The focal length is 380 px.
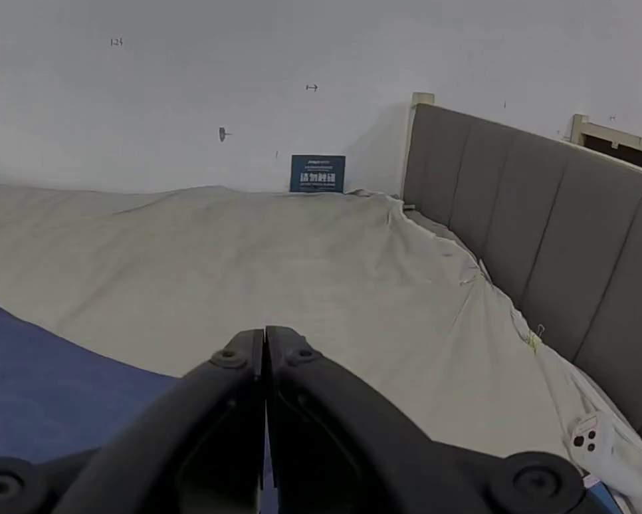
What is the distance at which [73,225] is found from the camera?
77.6cm

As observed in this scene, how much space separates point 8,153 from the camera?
93.6cm

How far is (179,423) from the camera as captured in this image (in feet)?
0.220

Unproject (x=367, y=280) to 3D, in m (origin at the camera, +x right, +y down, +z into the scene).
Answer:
(0.086, 0.045, 0.711)

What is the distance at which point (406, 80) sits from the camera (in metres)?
1.110

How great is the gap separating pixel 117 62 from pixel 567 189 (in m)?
1.166

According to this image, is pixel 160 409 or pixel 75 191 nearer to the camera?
pixel 160 409

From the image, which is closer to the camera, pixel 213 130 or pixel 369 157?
pixel 213 130

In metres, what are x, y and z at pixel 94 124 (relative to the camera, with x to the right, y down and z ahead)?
(-0.698, -0.383, 0.968)

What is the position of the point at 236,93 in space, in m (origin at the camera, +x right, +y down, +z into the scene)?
(-0.249, -0.481, 1.022)

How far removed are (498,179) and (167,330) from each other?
652 millimetres

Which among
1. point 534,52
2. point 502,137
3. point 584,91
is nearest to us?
point 502,137

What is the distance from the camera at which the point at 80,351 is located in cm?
45.4

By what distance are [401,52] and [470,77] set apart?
284 millimetres

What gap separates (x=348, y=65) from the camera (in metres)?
1.050

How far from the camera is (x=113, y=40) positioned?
0.861m

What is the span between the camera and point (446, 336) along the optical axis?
1.868 ft

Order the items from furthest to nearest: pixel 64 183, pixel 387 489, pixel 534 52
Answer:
pixel 534 52 → pixel 64 183 → pixel 387 489

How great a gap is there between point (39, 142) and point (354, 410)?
1.315m

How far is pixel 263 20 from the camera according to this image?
0.934 m

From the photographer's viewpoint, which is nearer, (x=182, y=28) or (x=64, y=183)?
(x=182, y=28)

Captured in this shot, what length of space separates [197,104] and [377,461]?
3.715 feet

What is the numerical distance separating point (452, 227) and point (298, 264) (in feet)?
1.264
